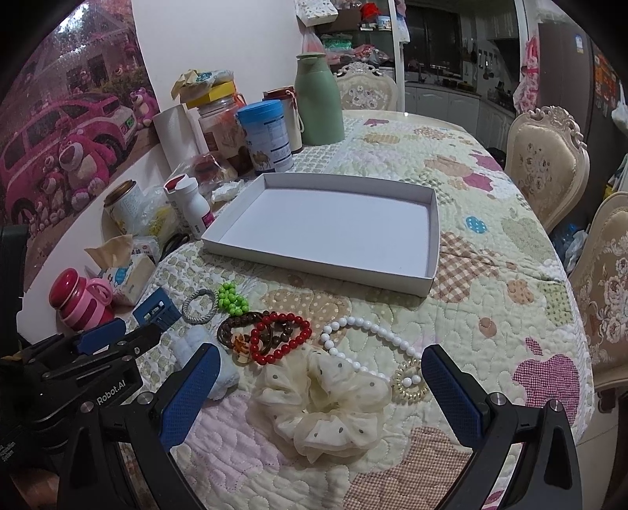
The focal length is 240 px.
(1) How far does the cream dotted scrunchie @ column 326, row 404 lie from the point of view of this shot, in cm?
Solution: 18.9 centimetres
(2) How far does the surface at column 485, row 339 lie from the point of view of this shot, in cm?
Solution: 22.0 centimetres
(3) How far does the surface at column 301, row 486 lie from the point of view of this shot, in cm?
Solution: 15.9 centimetres
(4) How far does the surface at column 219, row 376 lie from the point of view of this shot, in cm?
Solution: 21.1 centimetres
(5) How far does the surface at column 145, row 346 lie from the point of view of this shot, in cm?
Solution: 14.2 centimetres
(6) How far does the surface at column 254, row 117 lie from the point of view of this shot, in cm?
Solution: 41.4 centimetres
